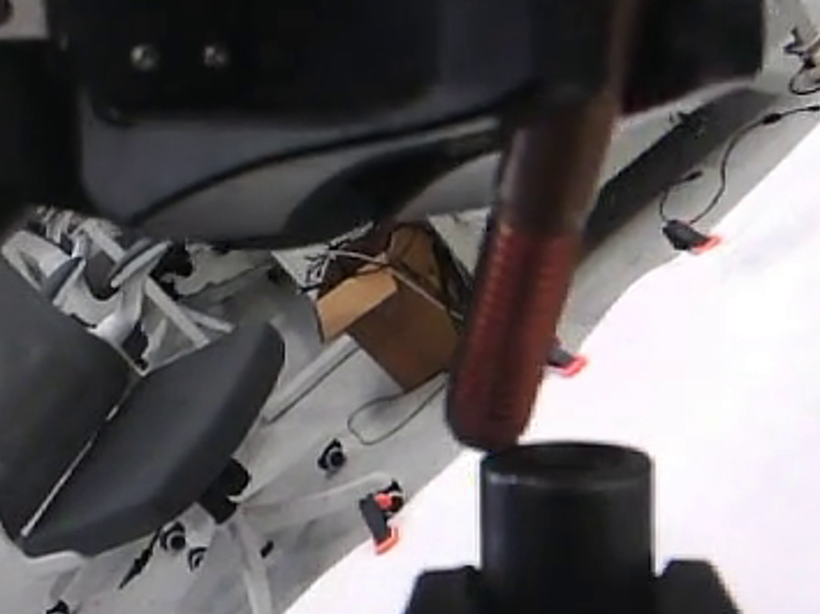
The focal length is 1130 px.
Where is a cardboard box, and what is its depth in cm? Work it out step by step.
Location: (385, 307)
Edges: (370, 246), (404, 388)
Size in pixels = sqrt((404 - 370)**2 + (388 - 246)**2) = 146 px
Actual size ~ 34.0 cm
Distance from the camera = focal length * actual size / size in pixels = 1130 * 34.0 / 146 = 263.2 cm
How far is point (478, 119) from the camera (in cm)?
10.5
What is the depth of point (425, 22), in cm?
10.8
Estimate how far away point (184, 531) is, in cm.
267.3
